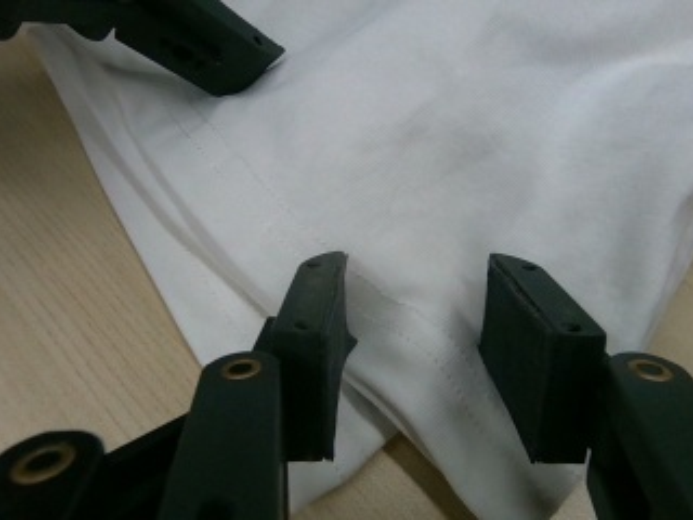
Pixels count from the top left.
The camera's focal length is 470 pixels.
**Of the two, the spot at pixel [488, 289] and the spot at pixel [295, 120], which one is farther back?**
The spot at pixel [295, 120].

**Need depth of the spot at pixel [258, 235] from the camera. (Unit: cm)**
11 cm.

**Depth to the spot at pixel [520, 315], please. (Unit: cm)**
8 cm.

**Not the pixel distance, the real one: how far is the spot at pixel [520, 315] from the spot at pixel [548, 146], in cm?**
5 cm.

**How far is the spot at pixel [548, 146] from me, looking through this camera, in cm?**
11 cm.

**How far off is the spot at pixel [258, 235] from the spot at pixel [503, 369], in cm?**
6 cm.

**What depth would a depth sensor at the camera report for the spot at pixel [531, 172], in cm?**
11 cm.

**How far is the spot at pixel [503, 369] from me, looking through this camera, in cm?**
8 cm.

